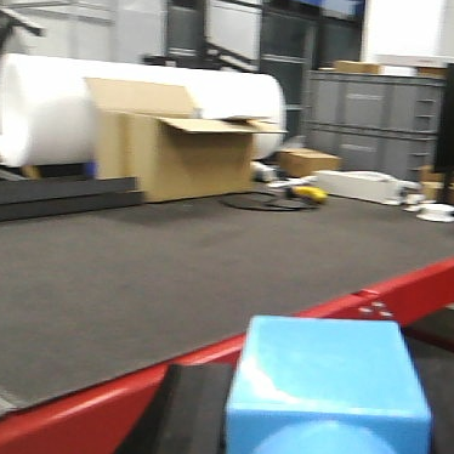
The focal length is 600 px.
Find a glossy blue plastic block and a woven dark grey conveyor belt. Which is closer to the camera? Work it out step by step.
Glossy blue plastic block: pixel (328, 414), depth ≈ 8.8 cm
Woven dark grey conveyor belt: pixel (50, 307), depth ≈ 97.8 cm
Compare the depths: 8.8 < 97.8
Closer: glossy blue plastic block
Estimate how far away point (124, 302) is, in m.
1.02
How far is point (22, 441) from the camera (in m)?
0.63
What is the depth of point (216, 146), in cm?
182.7
